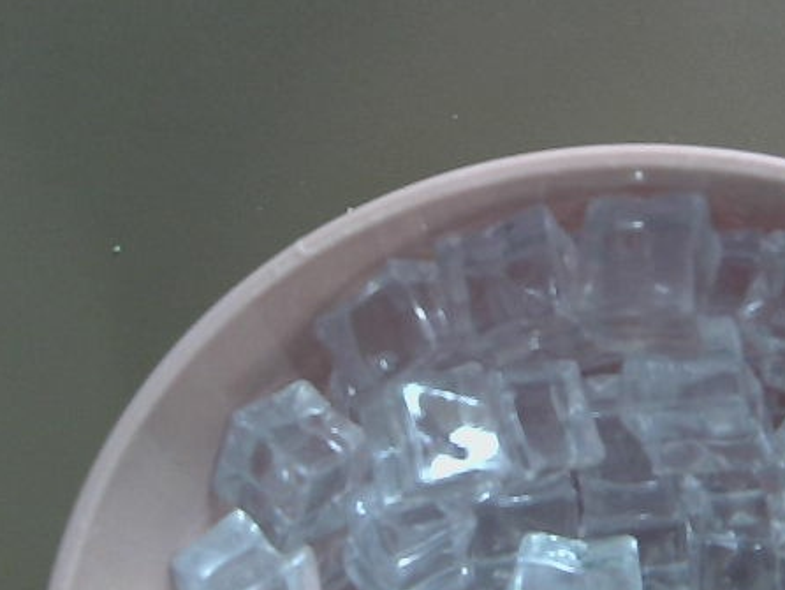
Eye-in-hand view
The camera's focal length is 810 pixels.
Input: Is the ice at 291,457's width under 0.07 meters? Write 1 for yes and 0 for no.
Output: 1
